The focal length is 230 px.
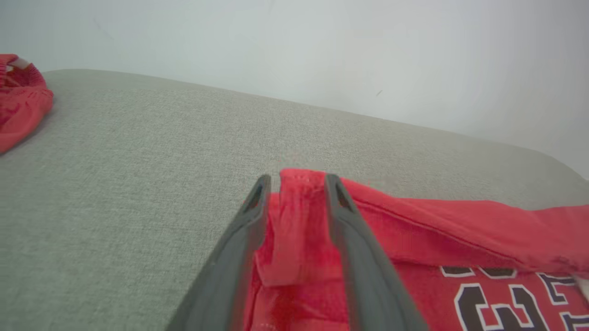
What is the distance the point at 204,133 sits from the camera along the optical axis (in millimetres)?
234

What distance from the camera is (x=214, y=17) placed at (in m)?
0.410

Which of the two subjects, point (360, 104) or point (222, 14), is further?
point (360, 104)

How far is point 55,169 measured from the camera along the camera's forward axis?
0.540 ft

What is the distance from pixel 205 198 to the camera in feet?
0.567

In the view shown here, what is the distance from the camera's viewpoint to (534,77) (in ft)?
1.712

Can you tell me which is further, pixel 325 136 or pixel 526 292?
pixel 325 136

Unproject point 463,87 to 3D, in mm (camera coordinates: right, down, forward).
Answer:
(409, -212, 530)

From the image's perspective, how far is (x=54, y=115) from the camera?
21.2cm

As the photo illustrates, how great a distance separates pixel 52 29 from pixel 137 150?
1.498 feet

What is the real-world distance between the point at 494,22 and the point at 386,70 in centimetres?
23.9

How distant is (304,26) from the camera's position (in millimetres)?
430

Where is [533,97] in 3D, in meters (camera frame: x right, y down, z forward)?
(0.625, -0.204, 0.555)

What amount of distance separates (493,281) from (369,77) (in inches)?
17.57

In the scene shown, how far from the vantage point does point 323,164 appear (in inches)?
9.29

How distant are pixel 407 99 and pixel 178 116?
0.513 m

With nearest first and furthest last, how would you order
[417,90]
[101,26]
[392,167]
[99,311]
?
[99,311] < [392,167] < [101,26] < [417,90]

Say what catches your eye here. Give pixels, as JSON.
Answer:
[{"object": "red garment", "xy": [460, 230]}, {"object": "red cloth", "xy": [18, 100]}]
